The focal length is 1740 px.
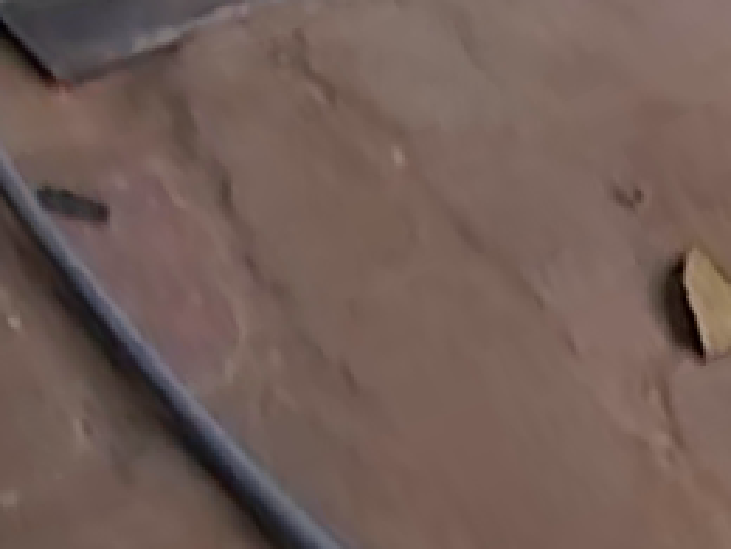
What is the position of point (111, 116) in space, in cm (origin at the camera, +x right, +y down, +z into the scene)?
(-13.9, -8.6, 94.9)

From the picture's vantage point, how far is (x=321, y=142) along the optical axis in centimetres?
98.2

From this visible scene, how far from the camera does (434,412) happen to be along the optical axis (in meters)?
0.87

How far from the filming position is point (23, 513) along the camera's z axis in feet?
2.57

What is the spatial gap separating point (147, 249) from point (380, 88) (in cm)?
19.9

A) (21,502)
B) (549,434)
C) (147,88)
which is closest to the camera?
(21,502)

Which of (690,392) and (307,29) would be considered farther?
(307,29)

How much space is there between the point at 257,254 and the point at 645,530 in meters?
0.24

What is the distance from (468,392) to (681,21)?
39.8cm

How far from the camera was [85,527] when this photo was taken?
0.78 meters

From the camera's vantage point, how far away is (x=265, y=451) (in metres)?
0.83

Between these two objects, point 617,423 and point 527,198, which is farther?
point 527,198

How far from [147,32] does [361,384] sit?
0.25 m

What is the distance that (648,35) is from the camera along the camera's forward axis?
1144 millimetres

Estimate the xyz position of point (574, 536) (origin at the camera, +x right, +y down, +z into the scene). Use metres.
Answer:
(0.098, 0.122, 0.827)

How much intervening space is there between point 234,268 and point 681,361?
239 mm

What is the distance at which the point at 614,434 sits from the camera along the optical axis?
0.88m

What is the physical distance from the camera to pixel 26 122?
0.92 metres

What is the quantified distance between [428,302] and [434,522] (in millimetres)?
141

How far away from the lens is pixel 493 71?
1.07 m

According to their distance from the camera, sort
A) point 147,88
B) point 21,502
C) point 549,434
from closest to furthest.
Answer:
point 21,502
point 549,434
point 147,88

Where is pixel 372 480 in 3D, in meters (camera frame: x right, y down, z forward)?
(0.003, 0.096, 0.832)

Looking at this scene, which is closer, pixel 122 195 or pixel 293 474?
pixel 293 474
